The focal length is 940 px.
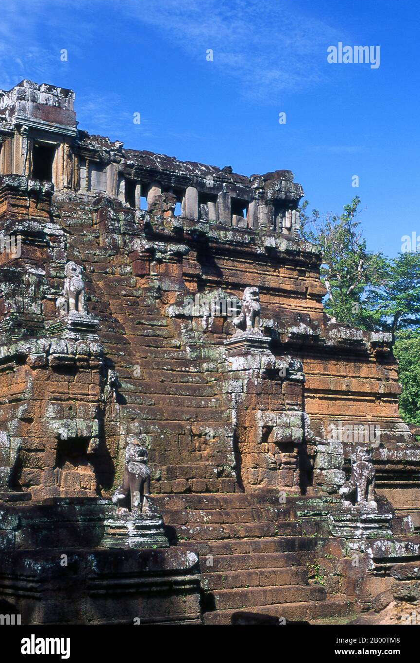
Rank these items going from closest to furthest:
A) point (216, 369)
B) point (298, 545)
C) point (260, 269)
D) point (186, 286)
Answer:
point (298, 545) < point (216, 369) < point (186, 286) < point (260, 269)

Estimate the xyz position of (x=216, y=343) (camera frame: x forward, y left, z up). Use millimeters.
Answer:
(18235, -122, -235)

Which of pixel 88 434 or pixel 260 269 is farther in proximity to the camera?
pixel 260 269

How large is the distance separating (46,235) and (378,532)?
9089 millimetres

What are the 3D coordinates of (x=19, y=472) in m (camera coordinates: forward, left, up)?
(14.28, 2.88, -2.14)

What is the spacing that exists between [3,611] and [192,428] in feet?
16.7

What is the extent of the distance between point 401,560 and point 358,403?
7961 mm

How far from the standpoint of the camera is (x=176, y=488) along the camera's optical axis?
15041mm

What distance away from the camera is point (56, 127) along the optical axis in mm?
24654

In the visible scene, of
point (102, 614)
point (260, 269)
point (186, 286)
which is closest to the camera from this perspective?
point (102, 614)

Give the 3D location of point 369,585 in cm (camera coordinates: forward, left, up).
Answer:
(1410, -239, -380)

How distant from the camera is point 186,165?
28700mm

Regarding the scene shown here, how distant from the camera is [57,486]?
1419cm

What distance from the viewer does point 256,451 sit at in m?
16.4

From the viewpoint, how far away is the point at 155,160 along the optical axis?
1096 inches

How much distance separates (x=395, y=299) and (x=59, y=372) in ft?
83.1

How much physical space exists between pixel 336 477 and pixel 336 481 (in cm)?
7

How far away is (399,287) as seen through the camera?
38.7m

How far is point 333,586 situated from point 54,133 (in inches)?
594

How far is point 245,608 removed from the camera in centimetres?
1307

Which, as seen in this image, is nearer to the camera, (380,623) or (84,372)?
(380,623)

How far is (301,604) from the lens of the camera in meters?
13.5

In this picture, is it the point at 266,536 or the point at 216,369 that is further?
the point at 216,369
